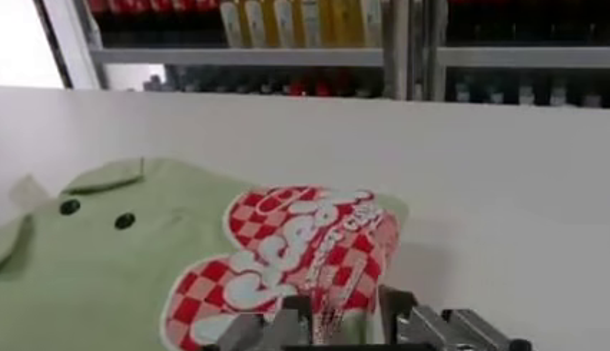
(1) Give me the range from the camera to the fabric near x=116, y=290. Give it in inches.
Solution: 10.5 inches
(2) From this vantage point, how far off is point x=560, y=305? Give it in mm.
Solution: 254 millimetres
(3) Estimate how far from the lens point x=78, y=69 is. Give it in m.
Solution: 2.397 metres
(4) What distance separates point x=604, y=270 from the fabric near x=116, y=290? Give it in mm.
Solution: 288 millimetres
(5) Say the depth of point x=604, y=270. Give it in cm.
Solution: 27.5 centimetres
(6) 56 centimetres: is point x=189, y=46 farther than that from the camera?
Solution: yes
